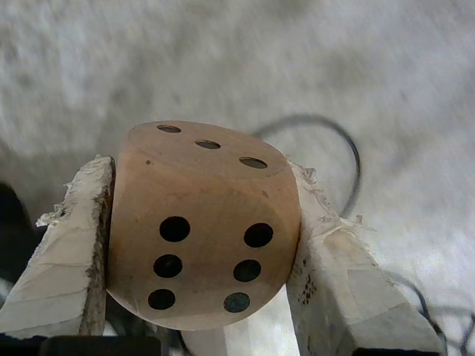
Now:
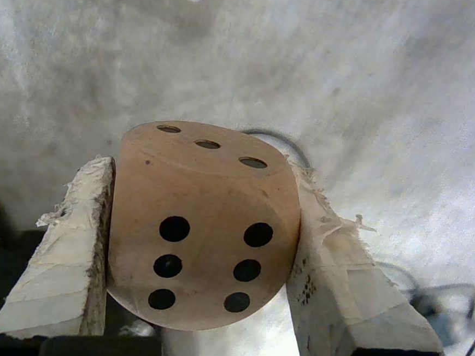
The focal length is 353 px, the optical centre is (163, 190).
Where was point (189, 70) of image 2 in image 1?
[275, 41]
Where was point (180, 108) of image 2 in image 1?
[255, 78]
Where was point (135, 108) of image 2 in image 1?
[213, 68]
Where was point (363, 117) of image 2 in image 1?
[418, 124]
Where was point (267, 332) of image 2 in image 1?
[271, 330]
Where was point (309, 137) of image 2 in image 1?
[365, 133]
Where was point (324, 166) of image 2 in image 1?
[371, 166]
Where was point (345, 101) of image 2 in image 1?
[406, 105]
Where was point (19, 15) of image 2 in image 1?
out of view
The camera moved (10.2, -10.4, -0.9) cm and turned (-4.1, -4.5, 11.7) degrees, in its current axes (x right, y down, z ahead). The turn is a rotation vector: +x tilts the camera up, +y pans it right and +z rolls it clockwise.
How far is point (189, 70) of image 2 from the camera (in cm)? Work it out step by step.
Match in image 1: (275, 41)
Lens distortion: small
Corrected for the turn = (275, 41) rotated by (4.1, 4.5, -11.7) degrees = (273, -18)
Disparity in y = -18 - 70 = -88 px
Pixels from centre = -18 - 190 = -208 px
Depth = (focal length * move down - pixels from centre * move ahead) / disparity = (353 * (-10.4) - (-208) * (-0.9)) / (-88) = (-3671.2 - 187.2) / (-88) = -3858.4 / (-88) = 43.8 cm
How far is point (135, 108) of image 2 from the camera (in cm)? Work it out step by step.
Match in image 1: (213, 68)
Lens distortion: small
Corrected for the turn = (213, 68) rotated by (4.1, 4.5, -11.7) degrees = (214, 27)
Disparity in y = 27 - 108 = -81 px
Pixels from centre = 27 - 190 = -163 px
Depth = (focal length * move down - pixels from centre * move ahead) / disparity = (353 * (-10.4) - (-163) * (-0.9)) / (-81) = (-3671.2 - 146.7) / (-81) = -3817.9 / (-81) = 47.1 cm
